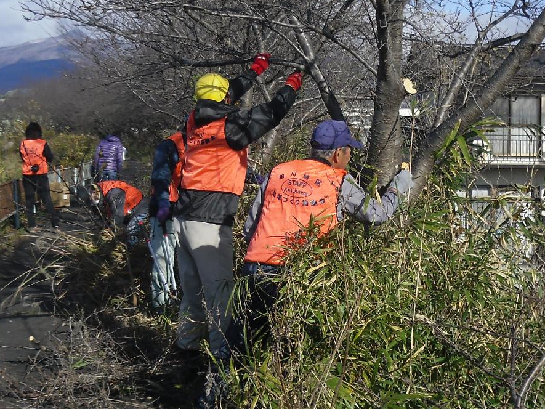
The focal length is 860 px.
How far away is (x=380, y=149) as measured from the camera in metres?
5.18

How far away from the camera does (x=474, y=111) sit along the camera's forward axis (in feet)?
16.0

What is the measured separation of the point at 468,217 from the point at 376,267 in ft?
2.17

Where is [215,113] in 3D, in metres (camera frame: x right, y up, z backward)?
(-0.36, 0.57, -5.34)

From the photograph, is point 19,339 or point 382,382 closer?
point 382,382

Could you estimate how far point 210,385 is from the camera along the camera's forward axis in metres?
4.28

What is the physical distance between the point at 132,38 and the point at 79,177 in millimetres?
10717

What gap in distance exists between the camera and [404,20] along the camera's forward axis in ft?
16.9

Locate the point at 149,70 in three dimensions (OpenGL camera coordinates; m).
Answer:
(-0.96, 1.05, -6.73)

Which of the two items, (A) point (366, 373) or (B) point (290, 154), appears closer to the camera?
(A) point (366, 373)

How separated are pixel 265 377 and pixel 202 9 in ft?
7.01

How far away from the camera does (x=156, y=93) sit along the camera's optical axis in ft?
36.5

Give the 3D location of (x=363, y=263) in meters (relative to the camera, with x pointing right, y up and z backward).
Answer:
(0.43, -0.28, -4.06)

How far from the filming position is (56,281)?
303 inches

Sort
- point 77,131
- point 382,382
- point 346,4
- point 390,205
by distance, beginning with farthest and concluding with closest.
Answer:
point 77,131, point 346,4, point 390,205, point 382,382

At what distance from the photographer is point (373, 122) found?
5245 millimetres

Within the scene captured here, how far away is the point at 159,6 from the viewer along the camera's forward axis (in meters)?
4.70

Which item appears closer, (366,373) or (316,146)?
(366,373)

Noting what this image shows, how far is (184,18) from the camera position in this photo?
23.7ft

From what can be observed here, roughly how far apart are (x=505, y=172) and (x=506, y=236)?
5.35 ft

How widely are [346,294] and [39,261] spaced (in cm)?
422

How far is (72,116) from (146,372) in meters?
26.4

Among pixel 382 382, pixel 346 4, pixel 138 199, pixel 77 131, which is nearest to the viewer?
pixel 382 382
